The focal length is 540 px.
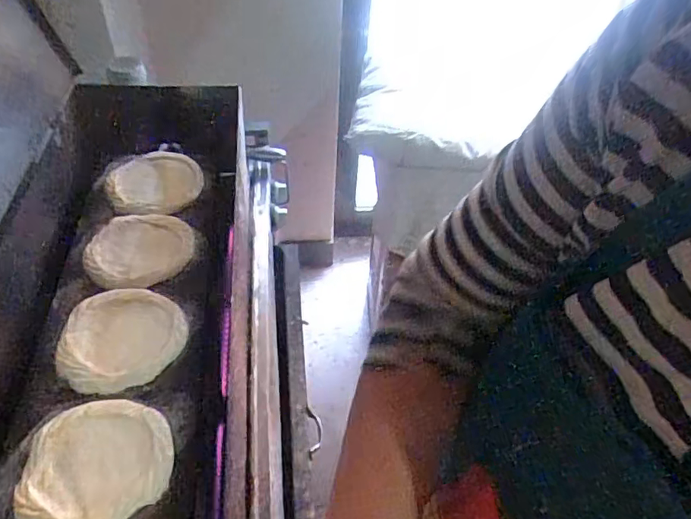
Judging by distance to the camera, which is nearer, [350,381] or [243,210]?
[243,210]

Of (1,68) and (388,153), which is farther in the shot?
(388,153)

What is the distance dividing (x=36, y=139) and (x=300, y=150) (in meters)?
0.976

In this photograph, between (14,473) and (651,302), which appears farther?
(14,473)

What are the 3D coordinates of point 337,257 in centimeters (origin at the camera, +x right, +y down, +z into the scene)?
(-3.1, -0.8, 203.2)

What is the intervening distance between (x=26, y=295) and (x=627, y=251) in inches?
25.49

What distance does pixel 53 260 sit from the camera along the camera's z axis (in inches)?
26.92

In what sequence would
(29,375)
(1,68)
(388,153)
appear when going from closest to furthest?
(29,375), (1,68), (388,153)

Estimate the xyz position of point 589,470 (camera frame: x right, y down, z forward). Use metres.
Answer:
(0.120, 0.104, 0.264)

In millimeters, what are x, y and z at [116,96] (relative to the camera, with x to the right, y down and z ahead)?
(-391, -278, 915)

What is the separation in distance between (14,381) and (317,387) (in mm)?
1061

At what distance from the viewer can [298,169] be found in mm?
1681

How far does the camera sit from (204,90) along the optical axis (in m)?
0.952

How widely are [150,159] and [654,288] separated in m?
0.809

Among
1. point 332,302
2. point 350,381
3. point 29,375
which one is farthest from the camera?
point 332,302

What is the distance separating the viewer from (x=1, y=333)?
587mm

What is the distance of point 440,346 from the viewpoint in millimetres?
347

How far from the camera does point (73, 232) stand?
0.717 m

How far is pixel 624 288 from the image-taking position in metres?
0.224

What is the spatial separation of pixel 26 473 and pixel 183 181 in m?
0.476

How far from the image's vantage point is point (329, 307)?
183.8 centimetres

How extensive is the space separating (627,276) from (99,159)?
2.640 ft

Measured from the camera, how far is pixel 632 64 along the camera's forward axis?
0.731ft
